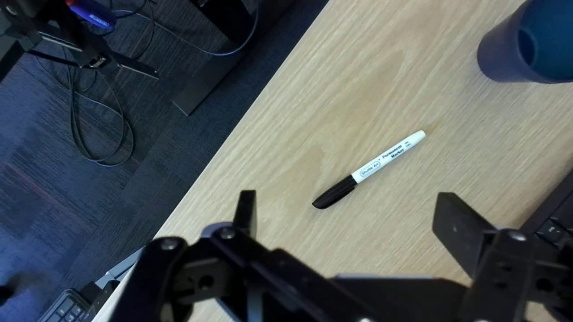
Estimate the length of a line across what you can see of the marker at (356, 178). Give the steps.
Physical span ≈ 14.0 cm
Opposite edges: (315, 207), (424, 132)
Span in pixels = √((424 − 315)² + (207 − 132)²) = 132 px
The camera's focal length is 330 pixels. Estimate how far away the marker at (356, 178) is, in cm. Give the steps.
Distance = focal length × physical span ÷ span in pixels = 330 × 14.0 ÷ 132 = 35.0 cm
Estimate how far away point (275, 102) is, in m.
0.361
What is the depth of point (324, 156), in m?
0.366
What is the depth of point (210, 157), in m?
1.158
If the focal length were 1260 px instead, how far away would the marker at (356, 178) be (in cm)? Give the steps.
Distance = focal length × physical span ÷ span in pixels = 1260 × 14.0 ÷ 132 = 133.6 cm
